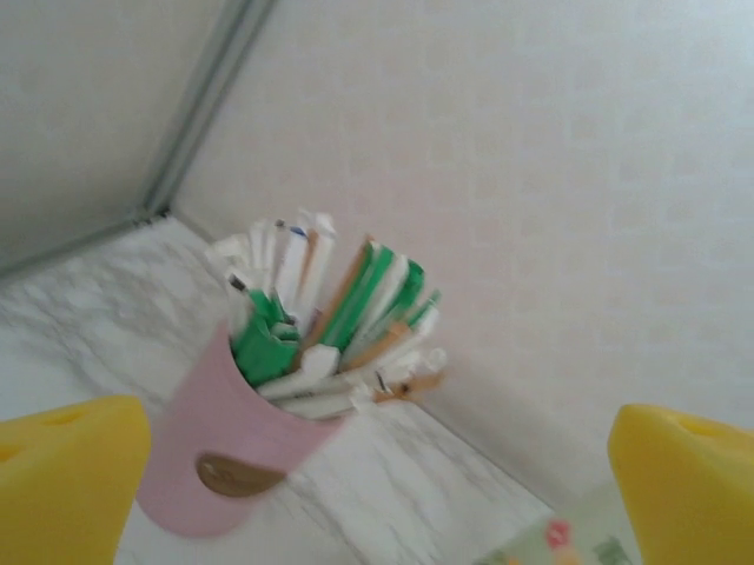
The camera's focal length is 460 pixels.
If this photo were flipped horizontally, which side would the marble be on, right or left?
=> right
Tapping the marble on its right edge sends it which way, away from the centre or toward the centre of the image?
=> away from the centre
